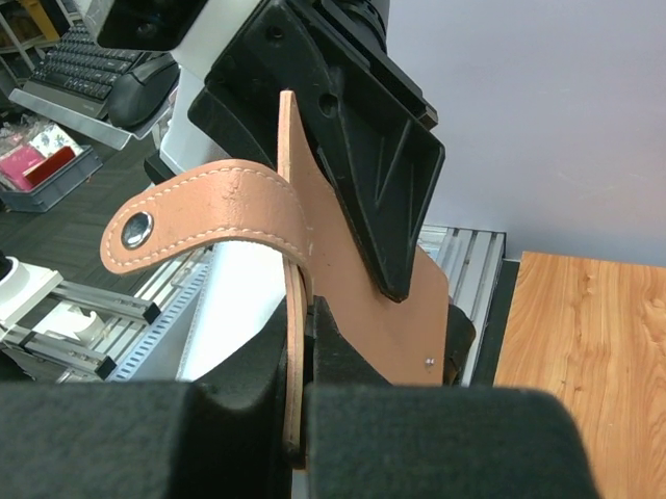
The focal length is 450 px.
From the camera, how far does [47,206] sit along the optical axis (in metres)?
3.100

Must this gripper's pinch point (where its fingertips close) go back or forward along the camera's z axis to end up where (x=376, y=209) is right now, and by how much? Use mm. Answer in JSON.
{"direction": "forward", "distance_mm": 28}

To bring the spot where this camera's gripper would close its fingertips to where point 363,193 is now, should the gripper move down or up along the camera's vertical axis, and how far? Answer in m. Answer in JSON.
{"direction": "up", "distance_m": 0.040}

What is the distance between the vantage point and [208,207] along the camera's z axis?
9.7 cm

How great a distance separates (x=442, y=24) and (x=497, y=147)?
18.0 centimetres

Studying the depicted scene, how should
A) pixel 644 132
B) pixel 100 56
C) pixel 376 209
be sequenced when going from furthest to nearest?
pixel 100 56 → pixel 644 132 → pixel 376 209

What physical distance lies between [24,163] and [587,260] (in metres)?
3.555

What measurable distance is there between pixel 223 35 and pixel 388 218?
0.107 m

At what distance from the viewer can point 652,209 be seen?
58.6cm

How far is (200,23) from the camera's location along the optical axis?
0.630ft

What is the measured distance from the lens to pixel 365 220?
0.554 feet

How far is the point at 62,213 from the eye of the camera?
2.990 meters

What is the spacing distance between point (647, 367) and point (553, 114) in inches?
12.42

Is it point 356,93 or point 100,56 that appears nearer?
point 356,93

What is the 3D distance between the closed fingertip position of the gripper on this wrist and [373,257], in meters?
0.035

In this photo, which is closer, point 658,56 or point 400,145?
point 400,145

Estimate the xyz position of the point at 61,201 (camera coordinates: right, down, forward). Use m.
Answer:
(-1.943, -0.347, 3.149)

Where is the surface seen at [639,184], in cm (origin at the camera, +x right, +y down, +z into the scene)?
(39.0, -8.3, 57.2)

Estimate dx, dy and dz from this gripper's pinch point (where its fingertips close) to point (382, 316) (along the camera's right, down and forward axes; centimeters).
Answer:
(2.8, 0.8, 3.0)

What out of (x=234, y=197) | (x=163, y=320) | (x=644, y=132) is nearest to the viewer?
(x=234, y=197)

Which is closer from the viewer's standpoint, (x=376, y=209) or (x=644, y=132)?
(x=376, y=209)

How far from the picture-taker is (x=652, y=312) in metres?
0.553

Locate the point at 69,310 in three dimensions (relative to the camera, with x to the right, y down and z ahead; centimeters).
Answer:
(-48.2, 11.1, 80.4)

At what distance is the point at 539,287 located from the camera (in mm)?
619

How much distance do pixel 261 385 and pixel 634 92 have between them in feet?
1.950

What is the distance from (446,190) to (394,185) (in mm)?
538

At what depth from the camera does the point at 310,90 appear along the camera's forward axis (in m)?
0.175
